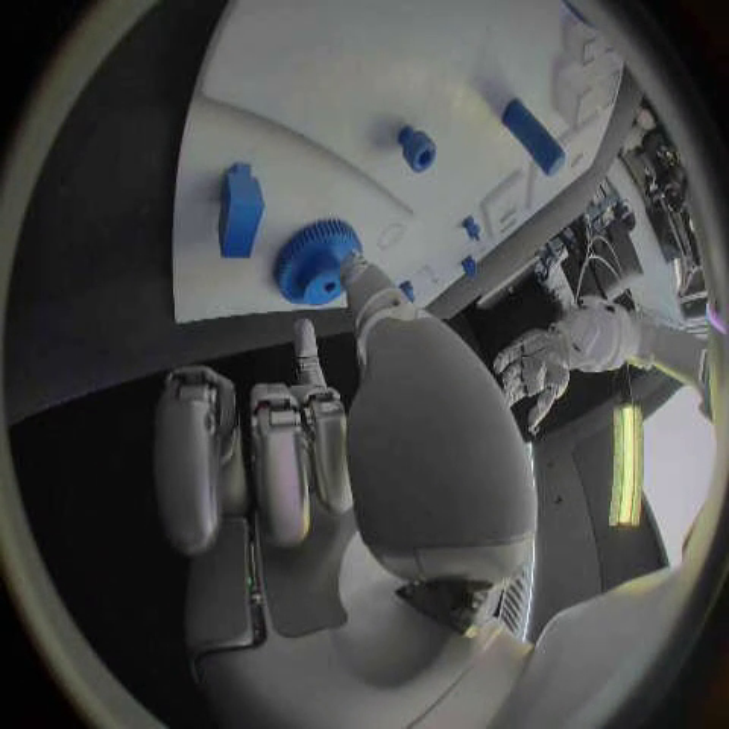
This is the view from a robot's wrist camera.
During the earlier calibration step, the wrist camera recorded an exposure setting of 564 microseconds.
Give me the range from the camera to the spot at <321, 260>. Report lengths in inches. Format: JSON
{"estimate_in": 5}

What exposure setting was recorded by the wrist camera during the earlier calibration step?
The recorded exposure setting was 564 microseconds.

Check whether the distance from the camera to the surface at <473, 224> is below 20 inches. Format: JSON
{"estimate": true}

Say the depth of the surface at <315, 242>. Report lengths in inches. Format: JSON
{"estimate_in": 4}

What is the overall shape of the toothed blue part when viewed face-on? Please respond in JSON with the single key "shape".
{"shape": "round"}

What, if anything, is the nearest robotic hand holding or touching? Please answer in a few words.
A blue gear, apparently at the fingertip.

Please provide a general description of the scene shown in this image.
A grey robotic hand in the foreground reaches towards a pale surface on which several blue parts are placed. A second robotic hand is visible on the right, near a bright yellow strip. The view is circular with dark edges, as through a wide-angle lens.

